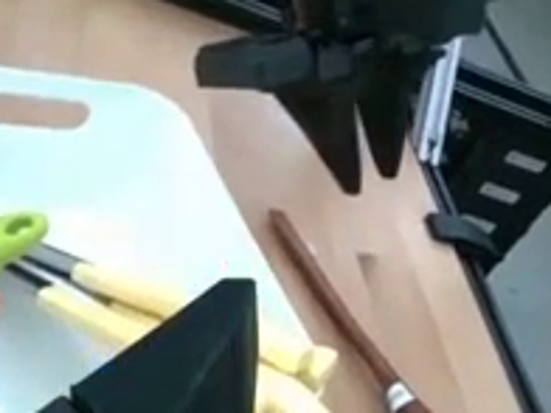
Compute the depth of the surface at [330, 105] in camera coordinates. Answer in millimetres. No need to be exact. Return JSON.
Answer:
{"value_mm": 475}
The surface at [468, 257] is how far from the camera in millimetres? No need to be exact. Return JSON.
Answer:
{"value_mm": 657}
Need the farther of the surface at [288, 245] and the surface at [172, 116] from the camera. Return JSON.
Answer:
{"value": "surface at [288, 245]"}
